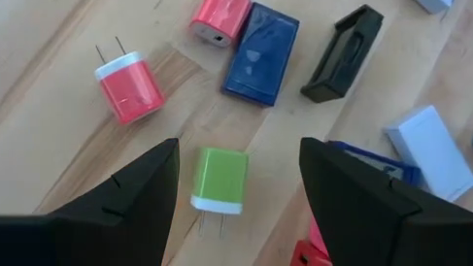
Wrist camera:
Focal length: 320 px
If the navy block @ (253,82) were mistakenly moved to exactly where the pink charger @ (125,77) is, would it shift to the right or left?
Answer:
left
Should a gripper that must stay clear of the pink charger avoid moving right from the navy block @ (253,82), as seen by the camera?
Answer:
no
